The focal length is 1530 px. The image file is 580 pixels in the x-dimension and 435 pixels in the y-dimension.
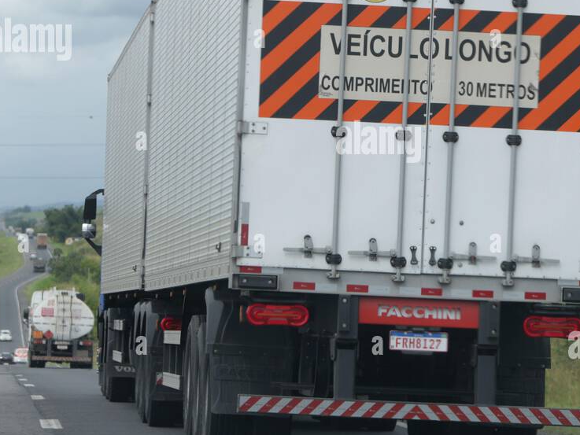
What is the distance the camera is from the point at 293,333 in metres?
12.8

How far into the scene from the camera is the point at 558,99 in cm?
1221

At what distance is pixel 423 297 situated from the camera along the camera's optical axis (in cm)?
1207

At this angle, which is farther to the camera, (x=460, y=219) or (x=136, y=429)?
(x=136, y=429)

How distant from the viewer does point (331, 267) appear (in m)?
12.0

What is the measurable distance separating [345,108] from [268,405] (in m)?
2.47

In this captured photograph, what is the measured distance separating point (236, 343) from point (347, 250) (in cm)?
139

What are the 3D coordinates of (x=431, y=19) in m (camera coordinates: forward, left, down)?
(12.15, -1.13, -1.59)

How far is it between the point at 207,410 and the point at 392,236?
255cm

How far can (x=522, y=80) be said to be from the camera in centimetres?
1220

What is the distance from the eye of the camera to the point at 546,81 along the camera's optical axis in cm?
1221

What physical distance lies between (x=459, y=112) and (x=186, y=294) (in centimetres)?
495

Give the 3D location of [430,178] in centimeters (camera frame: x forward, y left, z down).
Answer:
(1212, -111, -31)

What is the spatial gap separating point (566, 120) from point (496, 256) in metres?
1.24

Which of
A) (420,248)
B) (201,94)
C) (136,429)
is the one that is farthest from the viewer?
(136,429)

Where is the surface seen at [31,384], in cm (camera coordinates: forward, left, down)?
(3259, 544, 351)

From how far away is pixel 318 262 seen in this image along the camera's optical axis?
475 inches

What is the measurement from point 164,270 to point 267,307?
5.07m

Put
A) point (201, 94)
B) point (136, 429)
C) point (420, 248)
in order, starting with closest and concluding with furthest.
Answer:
point (420, 248) → point (201, 94) → point (136, 429)

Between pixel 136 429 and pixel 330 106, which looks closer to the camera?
pixel 330 106

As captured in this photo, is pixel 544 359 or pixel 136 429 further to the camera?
pixel 136 429

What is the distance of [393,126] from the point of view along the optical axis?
1207 centimetres

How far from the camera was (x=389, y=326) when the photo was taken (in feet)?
40.5
